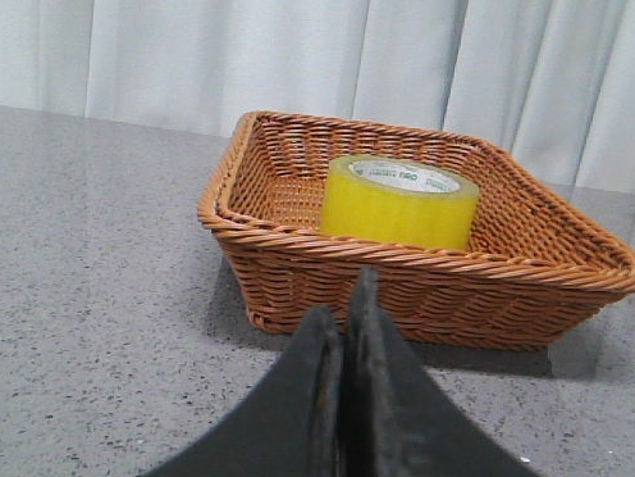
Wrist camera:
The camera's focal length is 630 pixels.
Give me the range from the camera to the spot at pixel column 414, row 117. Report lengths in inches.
Roughly 30 in.
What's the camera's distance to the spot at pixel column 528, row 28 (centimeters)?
Approximately 74 cm.
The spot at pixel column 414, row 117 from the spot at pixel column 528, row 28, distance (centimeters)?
Best guess: 17 cm.
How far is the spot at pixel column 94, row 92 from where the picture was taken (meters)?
Around 0.76 m.
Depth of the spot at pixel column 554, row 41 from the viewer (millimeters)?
It's roughly 737 mm from the lens.
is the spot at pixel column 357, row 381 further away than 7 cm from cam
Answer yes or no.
yes
